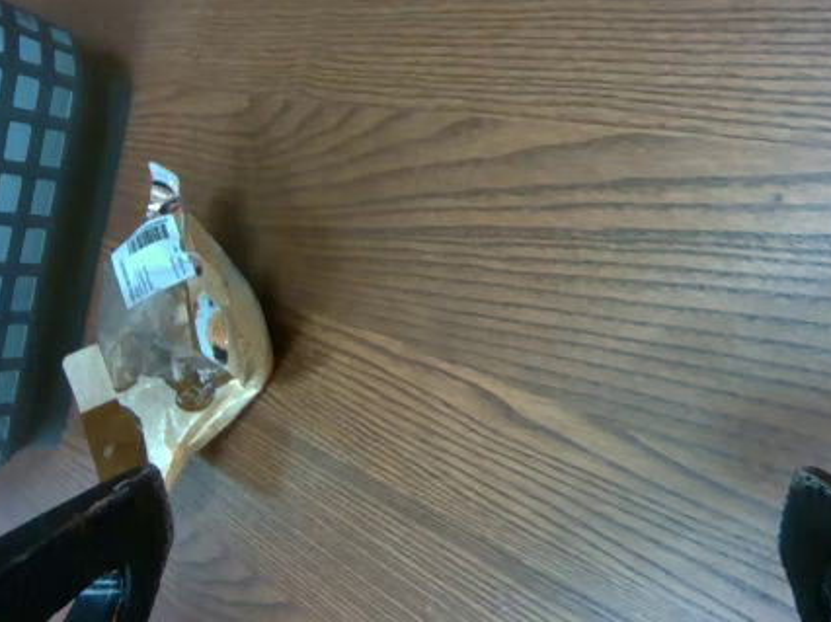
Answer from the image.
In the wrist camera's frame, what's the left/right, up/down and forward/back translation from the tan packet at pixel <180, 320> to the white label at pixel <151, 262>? left 1.7 cm, up 3.2 cm and forward 0.2 cm
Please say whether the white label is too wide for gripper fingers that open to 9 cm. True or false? false
